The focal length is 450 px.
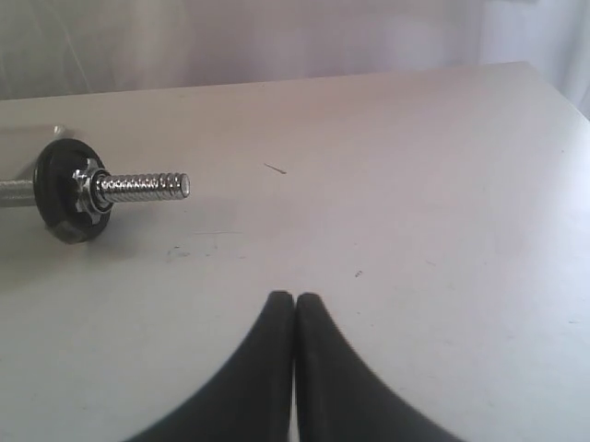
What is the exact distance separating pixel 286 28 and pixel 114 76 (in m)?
0.290

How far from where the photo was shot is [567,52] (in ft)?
2.186

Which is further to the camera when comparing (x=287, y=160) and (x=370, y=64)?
(x=370, y=64)

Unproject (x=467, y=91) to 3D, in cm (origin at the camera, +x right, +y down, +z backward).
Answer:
(23.0, -14.4, -60.5)

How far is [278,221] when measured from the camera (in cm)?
43.1

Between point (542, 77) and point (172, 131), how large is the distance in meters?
0.502

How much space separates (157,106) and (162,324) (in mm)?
443

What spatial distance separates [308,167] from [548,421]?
0.324 meters

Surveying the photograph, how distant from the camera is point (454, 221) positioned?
39.8 cm

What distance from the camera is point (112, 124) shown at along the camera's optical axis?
657 mm

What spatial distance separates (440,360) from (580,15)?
583 millimetres

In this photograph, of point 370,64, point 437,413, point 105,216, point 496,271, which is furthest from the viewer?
point 370,64

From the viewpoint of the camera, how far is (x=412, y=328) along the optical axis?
0.314 meters

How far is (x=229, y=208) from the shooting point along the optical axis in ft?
1.511

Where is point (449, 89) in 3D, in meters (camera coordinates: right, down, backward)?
(0.210, -0.150, -0.617)

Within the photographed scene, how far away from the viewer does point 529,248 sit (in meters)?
0.360

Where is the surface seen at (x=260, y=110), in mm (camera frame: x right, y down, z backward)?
(-47, -128, -645)

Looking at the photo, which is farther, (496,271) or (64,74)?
(64,74)

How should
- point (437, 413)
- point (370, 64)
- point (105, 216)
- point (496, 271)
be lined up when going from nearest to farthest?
point (437, 413) < point (496, 271) < point (105, 216) < point (370, 64)

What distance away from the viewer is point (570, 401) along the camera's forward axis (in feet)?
0.857

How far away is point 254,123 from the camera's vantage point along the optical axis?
0.614 metres

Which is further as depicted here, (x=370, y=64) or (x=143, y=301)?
(x=370, y=64)

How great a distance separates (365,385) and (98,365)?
0.998 feet
